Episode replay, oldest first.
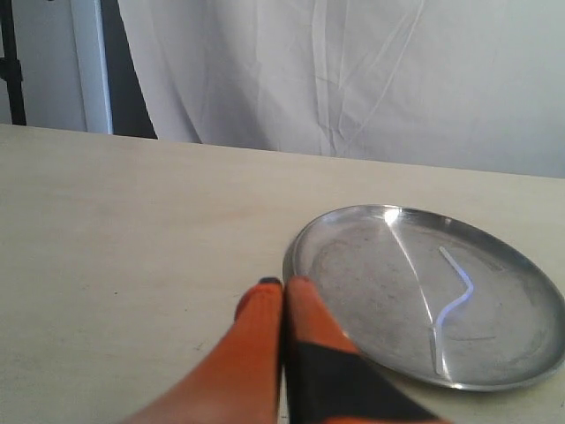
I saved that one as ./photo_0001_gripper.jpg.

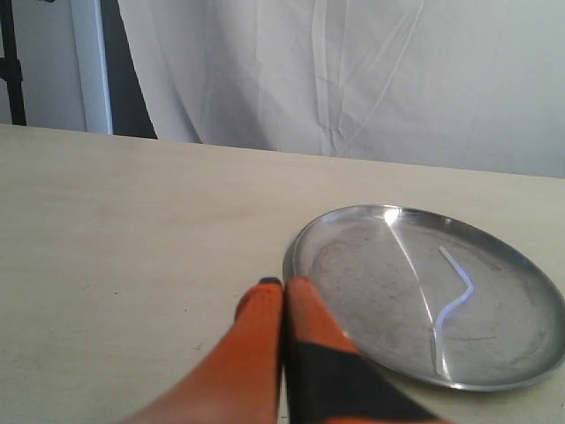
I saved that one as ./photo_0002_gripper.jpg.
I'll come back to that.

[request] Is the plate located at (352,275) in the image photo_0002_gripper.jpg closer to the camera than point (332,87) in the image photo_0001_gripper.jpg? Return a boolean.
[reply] true
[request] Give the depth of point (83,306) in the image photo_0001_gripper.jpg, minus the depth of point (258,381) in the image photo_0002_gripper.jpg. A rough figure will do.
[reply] 29 cm
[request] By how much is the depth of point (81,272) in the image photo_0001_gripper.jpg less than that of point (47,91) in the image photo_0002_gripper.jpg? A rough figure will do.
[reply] 56 cm
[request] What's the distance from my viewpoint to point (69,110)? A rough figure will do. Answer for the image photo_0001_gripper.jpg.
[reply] approx. 101 cm
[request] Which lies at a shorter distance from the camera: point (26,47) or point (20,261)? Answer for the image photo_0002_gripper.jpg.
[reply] point (20,261)
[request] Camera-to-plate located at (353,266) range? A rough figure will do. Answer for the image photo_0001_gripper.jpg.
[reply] approx. 45 cm
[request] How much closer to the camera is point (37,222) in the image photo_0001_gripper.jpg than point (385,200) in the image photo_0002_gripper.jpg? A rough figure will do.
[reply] 14 cm
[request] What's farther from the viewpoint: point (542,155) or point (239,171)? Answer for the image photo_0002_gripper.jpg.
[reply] point (542,155)
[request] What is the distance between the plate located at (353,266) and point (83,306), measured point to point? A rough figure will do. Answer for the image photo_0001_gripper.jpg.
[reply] approx. 25 cm
